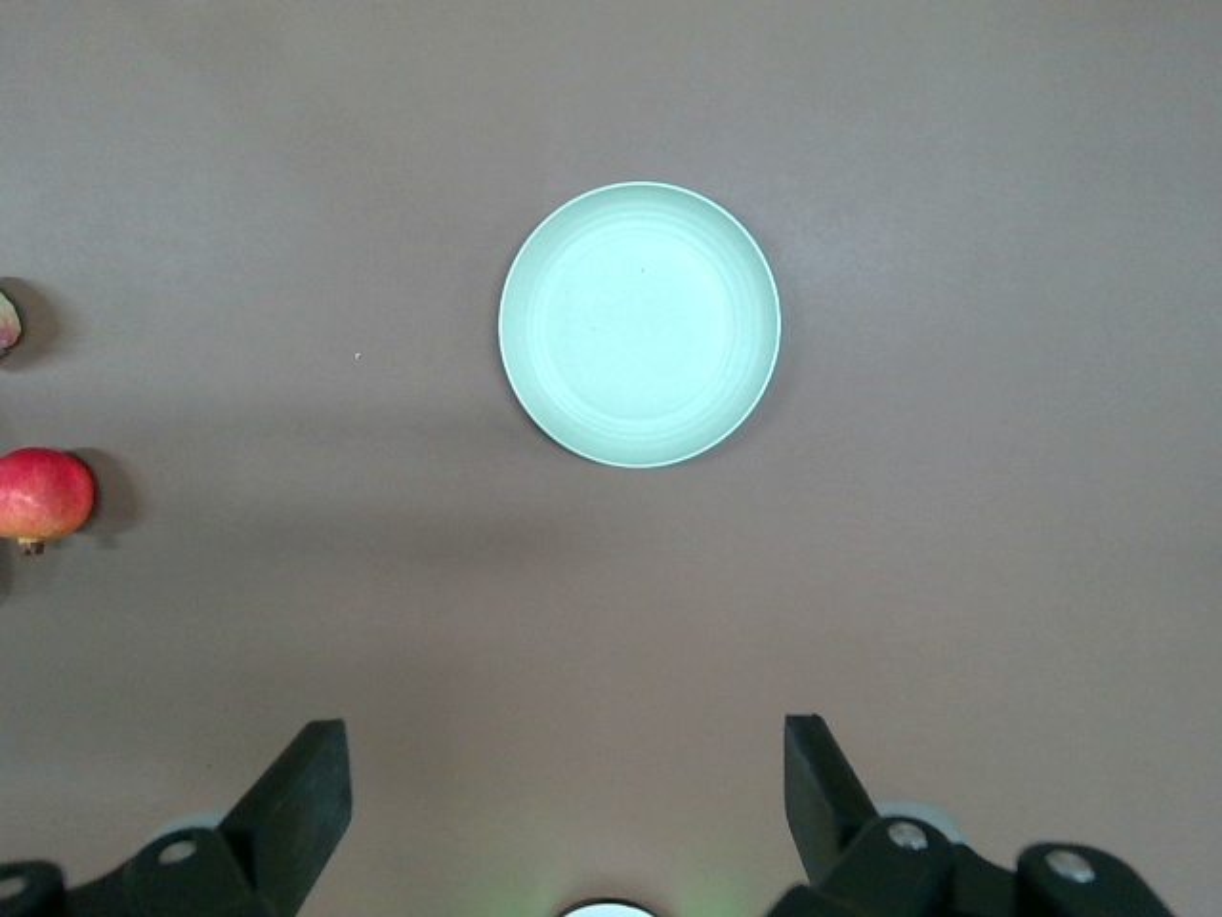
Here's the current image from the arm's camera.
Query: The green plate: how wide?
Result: 22.9 cm.
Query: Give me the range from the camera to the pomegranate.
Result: 58.8 cm.
